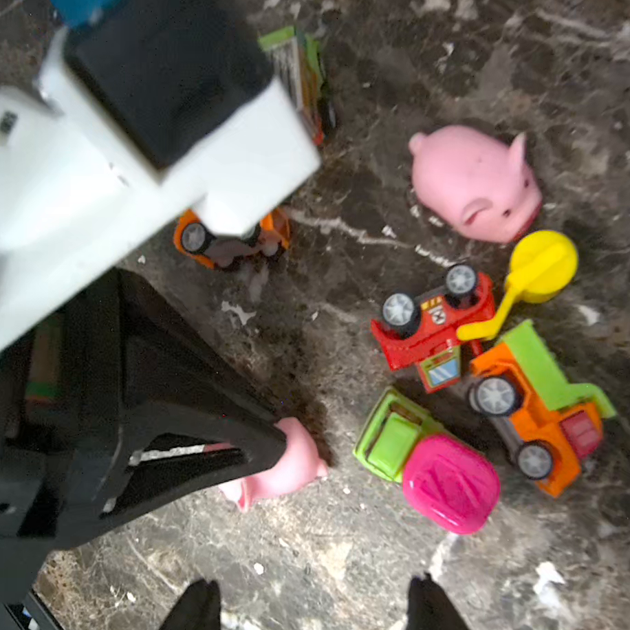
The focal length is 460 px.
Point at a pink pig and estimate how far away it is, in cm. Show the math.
Location: (474, 182)
Edge pixels: (412, 175), (539, 192)
Span in the image = √((539 − 412)² + (192 − 175)²) = 128 px
Actual span ≈ 4.4 cm
Distance = focal length × actual span ÷ span in the image = 460 × 4.4 ÷ 128 = 15.8 cm
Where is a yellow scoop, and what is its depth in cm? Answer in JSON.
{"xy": [543, 263], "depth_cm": 15.1}
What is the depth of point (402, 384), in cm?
18.9
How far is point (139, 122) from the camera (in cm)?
8.3
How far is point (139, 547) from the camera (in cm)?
22.7
